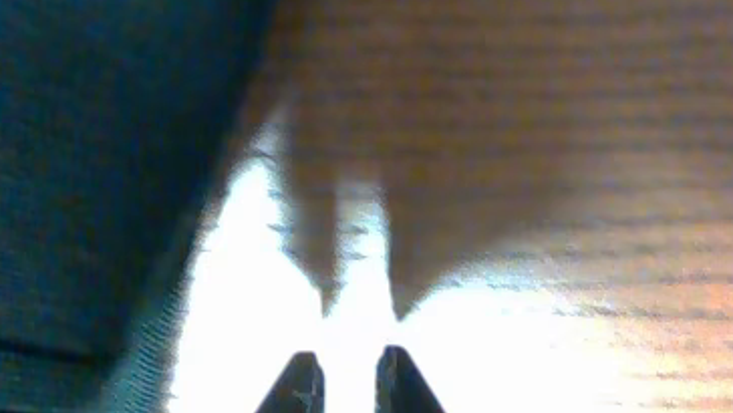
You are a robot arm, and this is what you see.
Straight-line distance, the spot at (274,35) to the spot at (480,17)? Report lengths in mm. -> About 28 millimeters, straight-line.
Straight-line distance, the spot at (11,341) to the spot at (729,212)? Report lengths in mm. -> About 113 millimeters, straight-line.
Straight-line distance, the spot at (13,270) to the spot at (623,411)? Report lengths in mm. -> About 101 millimeters, straight-line.
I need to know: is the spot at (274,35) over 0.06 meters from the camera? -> Yes
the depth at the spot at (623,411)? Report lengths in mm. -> Estimated at 110 millimeters.
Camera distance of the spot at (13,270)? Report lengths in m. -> Its depth is about 0.102 meters.
